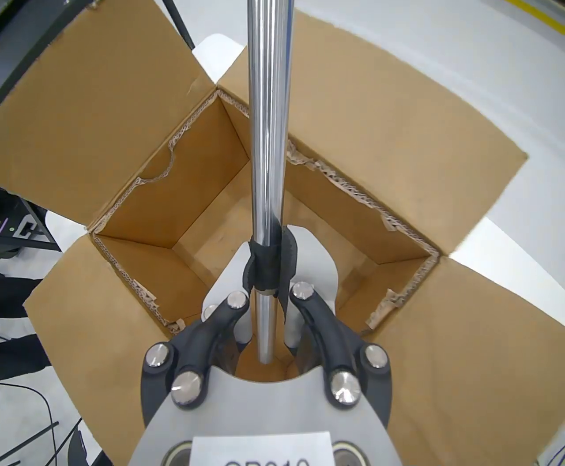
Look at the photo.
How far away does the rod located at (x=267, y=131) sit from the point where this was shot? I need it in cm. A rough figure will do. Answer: The distance between the lens and the rod located at (x=267, y=131) is 9 centimetres.
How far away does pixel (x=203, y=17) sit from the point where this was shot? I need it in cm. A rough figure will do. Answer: The distance between the lens and pixel (x=203, y=17) is 127 centimetres.
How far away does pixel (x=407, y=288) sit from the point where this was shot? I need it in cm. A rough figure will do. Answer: The distance between the lens and pixel (x=407, y=288) is 19 centimetres.
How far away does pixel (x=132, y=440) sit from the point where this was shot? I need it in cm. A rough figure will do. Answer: The distance between the lens and pixel (x=132, y=440) is 19 centimetres.
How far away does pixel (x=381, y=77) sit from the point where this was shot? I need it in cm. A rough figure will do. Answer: The distance between the lens and pixel (x=381, y=77) is 20 centimetres.
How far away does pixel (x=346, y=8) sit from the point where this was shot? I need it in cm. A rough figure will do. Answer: The distance between the lens and pixel (x=346, y=8) is 117 centimetres.
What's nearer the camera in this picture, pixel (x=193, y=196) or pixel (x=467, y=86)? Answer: Pixel (x=193, y=196) and pixel (x=467, y=86) differ in depth, and the closer of them is pixel (x=193, y=196).
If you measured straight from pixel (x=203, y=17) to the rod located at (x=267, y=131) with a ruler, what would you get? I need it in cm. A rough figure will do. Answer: In the real scene, pixel (x=203, y=17) and the rod located at (x=267, y=131) are separated by 186 centimetres, point to point.
